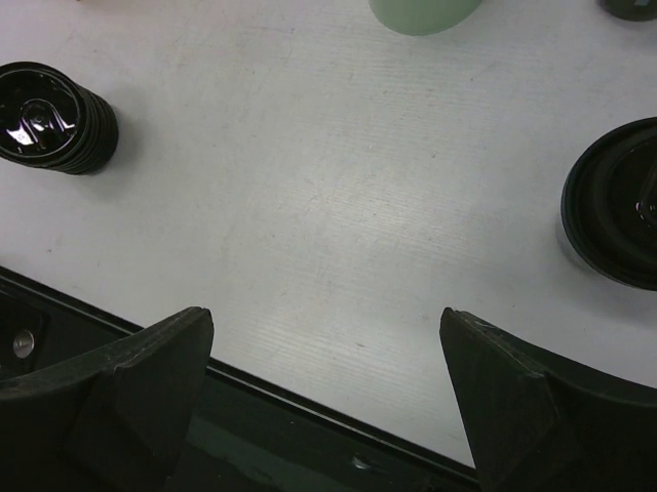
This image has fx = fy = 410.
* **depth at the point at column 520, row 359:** 9.0 cm
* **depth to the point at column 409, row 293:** 32.2 cm
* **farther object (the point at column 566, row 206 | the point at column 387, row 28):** The point at column 387, row 28
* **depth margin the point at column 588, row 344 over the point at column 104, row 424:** 20.3 cm
